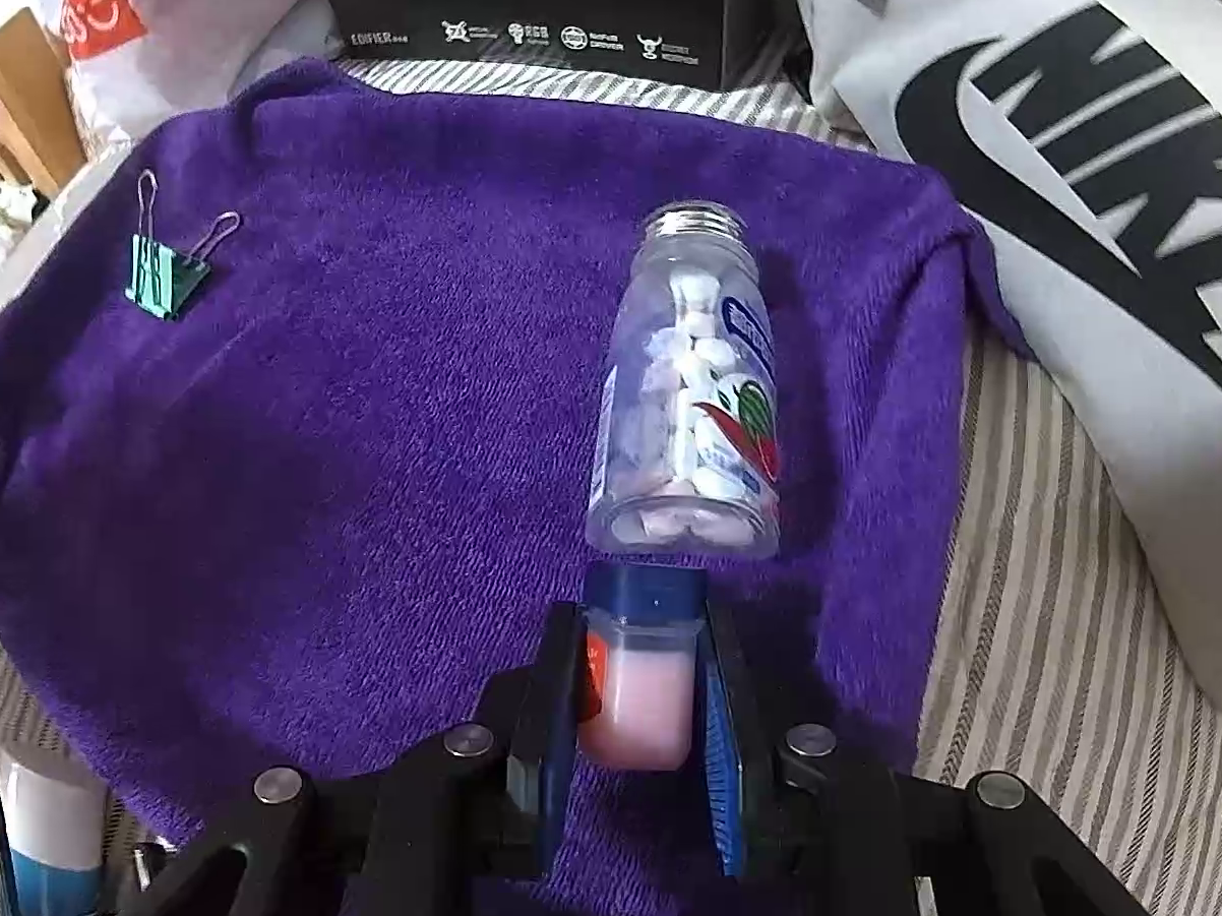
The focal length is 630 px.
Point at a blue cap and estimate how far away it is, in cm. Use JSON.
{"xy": [640, 594], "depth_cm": 10.3}
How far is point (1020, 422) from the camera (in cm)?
15.0
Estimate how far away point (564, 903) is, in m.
0.100
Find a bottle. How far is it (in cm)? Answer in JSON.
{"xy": [686, 455], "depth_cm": 11.0}
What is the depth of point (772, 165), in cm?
14.8
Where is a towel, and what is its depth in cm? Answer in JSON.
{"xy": [262, 530], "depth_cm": 13.9}
